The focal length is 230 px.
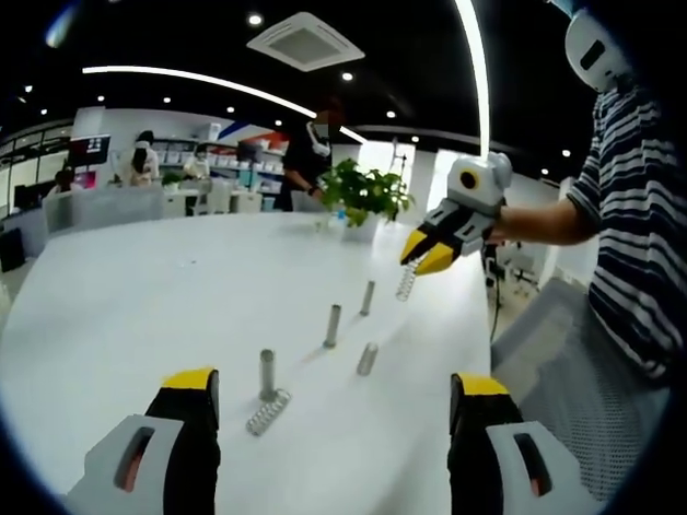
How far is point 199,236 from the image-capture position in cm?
64.7

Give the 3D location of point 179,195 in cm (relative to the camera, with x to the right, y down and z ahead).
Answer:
(-187.1, -74.1, 212.0)

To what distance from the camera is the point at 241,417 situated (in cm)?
15.3

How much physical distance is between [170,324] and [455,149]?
558.9 cm

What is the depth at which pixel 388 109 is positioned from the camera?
394.4cm

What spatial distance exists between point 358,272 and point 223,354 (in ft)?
1.306

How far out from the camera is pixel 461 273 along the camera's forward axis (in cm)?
74.1

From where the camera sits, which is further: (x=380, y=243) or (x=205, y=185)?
(x=205, y=185)

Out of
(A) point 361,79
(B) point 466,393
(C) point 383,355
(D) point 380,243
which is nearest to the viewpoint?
(B) point 466,393

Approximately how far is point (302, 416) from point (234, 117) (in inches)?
223.18

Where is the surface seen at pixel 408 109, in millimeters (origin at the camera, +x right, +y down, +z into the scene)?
(1260, -2862, 3704)

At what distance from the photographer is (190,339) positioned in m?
0.228

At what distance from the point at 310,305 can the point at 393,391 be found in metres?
0.203

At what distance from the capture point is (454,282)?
0.626 meters

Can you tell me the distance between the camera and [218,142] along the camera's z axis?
12.954 feet

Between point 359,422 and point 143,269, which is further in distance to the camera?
point 143,269

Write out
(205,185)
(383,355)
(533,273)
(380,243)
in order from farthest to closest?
1. (533,273)
2. (205,185)
3. (380,243)
4. (383,355)

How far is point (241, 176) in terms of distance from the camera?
3713 mm

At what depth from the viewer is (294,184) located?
1.501 meters

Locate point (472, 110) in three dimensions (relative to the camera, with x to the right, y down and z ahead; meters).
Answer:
(2.205, -2.539, 2.944)

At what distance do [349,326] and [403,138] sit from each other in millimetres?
5639

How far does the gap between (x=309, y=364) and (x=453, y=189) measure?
285 mm

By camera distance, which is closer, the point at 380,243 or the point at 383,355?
the point at 383,355
